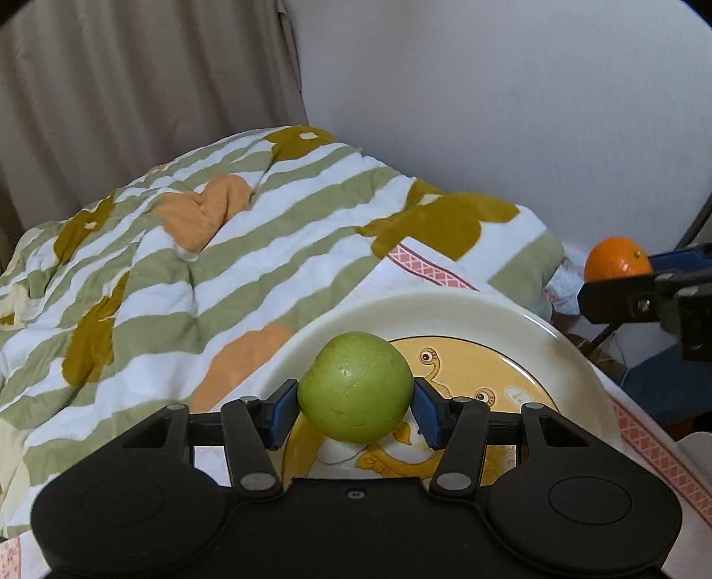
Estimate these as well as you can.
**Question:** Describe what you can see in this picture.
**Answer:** Your black gripper has a green apple between its fingers above a cream plate with a yellow design, with striped floral bedding behind it and a round orange fruit by another black device on the right.

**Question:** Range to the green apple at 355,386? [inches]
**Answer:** Approx. 5 in

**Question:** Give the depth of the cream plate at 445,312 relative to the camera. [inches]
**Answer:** Approx. 8 in

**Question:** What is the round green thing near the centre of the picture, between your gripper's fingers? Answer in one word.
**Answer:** Apple

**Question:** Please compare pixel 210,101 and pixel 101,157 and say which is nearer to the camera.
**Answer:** Pixel 101,157

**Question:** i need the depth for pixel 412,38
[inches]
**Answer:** Approx. 23 in

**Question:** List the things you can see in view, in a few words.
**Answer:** Green apple, cream plate, striped floral bedding, red-bordered cloth, round orange fruit, curtain, black gripper

